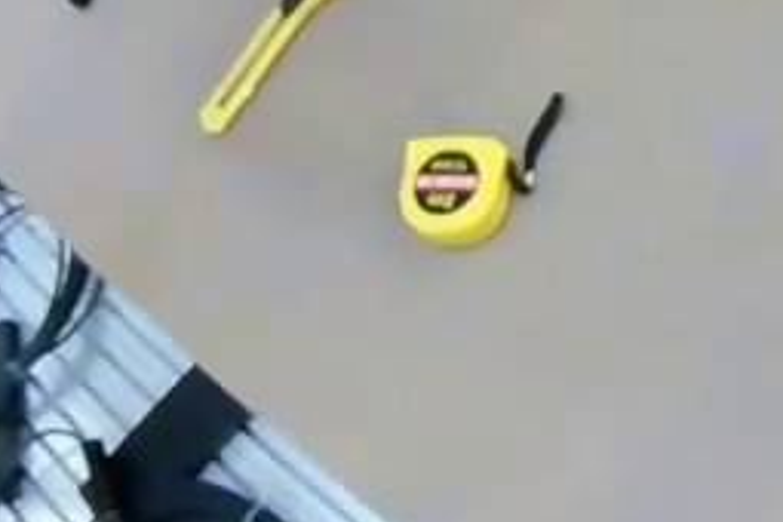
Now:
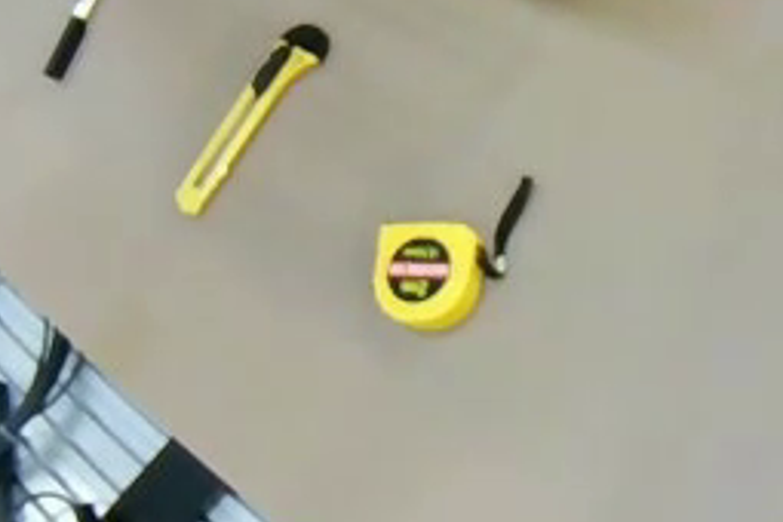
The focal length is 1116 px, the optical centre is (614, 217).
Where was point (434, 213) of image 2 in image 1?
[463, 127]
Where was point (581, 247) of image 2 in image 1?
[613, 162]
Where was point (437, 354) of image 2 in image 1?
[461, 269]
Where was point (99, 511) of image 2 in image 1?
[108, 448]
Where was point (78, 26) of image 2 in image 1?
out of view
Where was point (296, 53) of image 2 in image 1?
out of view
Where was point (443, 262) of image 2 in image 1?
[471, 174]
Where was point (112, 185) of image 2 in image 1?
[134, 108]
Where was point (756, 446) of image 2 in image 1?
out of view
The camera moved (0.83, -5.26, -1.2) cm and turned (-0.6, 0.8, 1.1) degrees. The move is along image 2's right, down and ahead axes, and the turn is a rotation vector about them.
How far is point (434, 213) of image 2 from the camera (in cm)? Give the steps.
In image 1: (463, 127)
Lens distortion: small
Without the rotation = (463, 127) rotated by (0.6, -0.8, -1.1) degrees = (445, 118)
Shift in y = 118 - 213 = -95 px
Pixels from centre = 118 - 217 = -99 px
Depth = (focal length * move down - pixels from centre * move ahead) / shift = (1116 * (-5.26) - (-99) * (-1.2)) / (-95) = (-5870.16 - 118.8) / (-95) = -5988.96 / (-95) = 63.0 cm
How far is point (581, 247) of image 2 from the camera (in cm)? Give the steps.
In image 1: (613, 162)
Lens distortion: small
Without the rotation = (613, 162) rotated by (0.6, -0.8, -1.1) degrees = (596, 150)
Shift in y = 150 - 247 = -97 px
Pixels from centre = 150 - 217 = -67 px
Depth = (focal length * move down - pixels from centre * move ahead) / shift = (1116 * (-5.26) - (-67) * (-1.2)) / (-97) = (-5870.16 - 80.4) / (-97) = -5950.56 / (-97) = 61.3 cm
